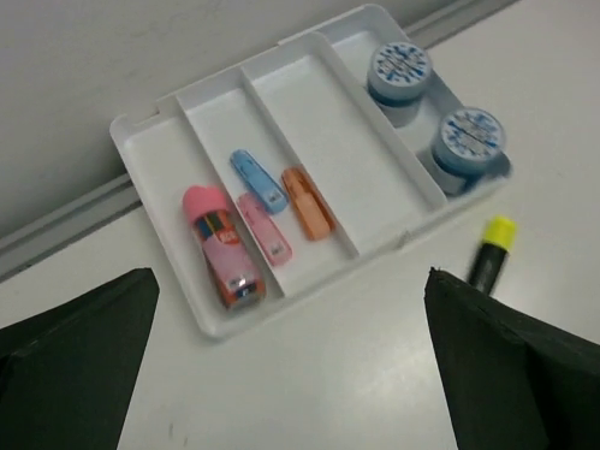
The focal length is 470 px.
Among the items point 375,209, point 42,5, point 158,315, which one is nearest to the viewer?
point 42,5

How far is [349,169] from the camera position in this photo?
51.2cm

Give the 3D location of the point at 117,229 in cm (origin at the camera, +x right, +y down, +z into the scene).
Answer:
(-19.1, 0.4, 49.5)

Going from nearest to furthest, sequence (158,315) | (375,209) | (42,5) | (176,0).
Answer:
1. (42,5)
2. (176,0)
3. (158,315)
4. (375,209)

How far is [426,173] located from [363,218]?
77 mm

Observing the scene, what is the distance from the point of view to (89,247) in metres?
0.489

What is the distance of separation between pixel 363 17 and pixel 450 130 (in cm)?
20.4

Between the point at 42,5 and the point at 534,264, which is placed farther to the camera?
the point at 534,264

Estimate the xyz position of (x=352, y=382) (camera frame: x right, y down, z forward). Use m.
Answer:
(0.048, 0.144, 0.431)

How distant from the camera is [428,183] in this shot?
476 mm

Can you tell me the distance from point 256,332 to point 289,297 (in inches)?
2.02

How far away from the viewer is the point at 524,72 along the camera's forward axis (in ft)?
1.842

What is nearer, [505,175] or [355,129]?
[505,175]

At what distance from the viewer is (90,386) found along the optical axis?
0.107 metres

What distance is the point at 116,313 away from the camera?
0.121 m

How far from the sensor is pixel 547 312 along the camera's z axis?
1.478ft

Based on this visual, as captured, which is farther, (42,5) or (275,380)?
(275,380)

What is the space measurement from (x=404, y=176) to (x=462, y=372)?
0.409 m

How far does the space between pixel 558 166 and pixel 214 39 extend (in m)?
0.394

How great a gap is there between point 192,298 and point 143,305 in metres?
0.313

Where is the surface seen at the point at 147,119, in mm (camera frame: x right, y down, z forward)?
(-169, -116, 522)

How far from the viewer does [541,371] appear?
0.075 m

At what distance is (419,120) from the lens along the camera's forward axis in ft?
1.761
